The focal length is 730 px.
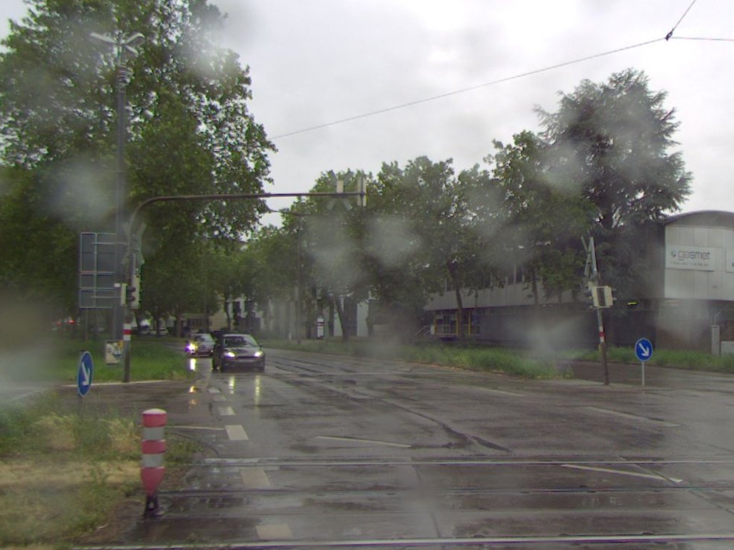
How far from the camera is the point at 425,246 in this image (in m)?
55.4

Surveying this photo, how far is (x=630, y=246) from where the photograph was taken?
44677 mm

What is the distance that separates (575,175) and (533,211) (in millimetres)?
8186

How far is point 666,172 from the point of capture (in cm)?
4542

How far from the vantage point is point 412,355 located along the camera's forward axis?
117ft

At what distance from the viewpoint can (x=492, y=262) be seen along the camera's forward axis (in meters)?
51.9

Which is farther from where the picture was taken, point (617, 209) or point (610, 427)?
point (617, 209)

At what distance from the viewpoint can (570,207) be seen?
3940cm

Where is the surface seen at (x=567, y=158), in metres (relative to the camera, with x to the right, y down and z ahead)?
(13.05, -7.22, 46.27)

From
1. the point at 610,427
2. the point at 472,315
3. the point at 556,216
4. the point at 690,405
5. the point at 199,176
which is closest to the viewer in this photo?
the point at 690,405

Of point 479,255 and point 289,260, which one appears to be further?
point 289,260

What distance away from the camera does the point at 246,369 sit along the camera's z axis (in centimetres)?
2983

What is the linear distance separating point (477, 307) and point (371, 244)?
1740 cm

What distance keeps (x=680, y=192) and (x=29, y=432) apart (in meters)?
44.3

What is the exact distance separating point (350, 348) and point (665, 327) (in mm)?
20922

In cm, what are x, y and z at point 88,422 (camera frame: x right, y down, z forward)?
(-356, 184, 977)

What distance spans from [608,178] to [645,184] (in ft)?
8.75

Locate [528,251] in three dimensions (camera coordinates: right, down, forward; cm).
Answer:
(974, -137, 4288)

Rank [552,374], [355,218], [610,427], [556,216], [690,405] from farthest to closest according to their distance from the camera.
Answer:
[355,218]
[556,216]
[552,374]
[610,427]
[690,405]

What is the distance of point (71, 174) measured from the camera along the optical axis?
30188 mm

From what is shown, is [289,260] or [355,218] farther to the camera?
[289,260]

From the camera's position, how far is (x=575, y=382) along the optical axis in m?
19.6

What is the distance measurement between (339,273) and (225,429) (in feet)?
167
